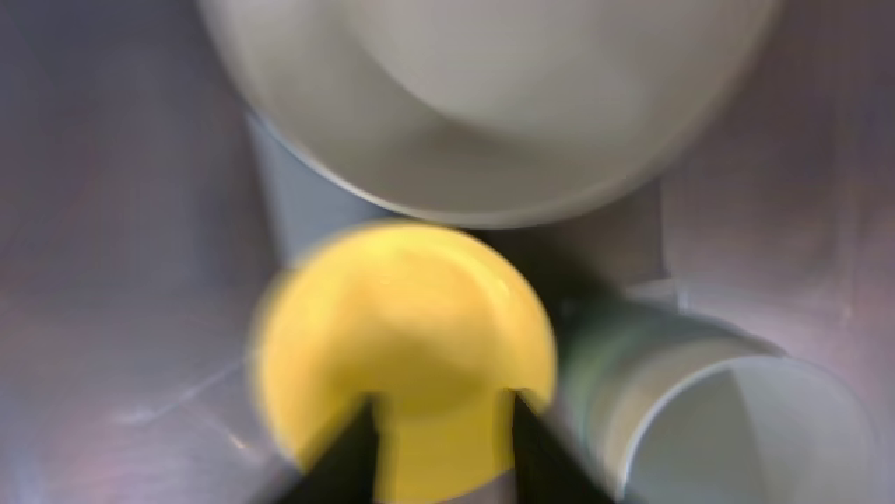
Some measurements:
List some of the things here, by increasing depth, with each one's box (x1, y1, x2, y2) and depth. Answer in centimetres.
1. white cup: [562, 302, 881, 504], 16.5 cm
2. white bowl: [203, 0, 778, 227], 22.1 cm

